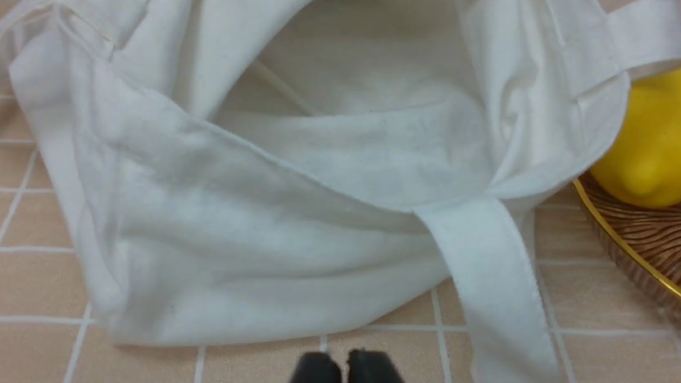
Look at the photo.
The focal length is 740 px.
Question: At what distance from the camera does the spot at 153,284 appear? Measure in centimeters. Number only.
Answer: 24.6

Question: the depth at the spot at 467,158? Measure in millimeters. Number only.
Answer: 373

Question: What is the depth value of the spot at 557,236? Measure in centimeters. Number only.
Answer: 34.2

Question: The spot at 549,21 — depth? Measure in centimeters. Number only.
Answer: 30.2

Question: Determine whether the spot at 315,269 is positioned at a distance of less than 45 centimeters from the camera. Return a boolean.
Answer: True

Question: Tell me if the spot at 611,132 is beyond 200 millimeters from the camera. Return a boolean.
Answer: True

